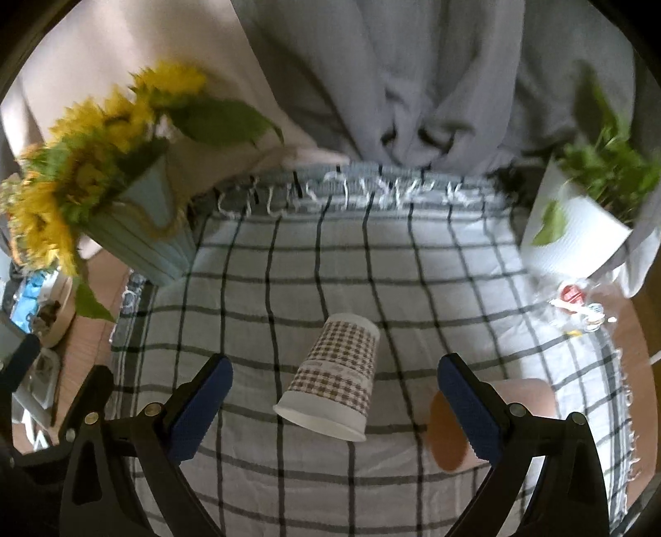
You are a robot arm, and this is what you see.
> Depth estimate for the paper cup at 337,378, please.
16.5 cm
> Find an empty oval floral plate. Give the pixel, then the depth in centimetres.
empty oval floral plate not found
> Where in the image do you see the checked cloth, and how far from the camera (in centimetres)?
289,289, 28.1 cm
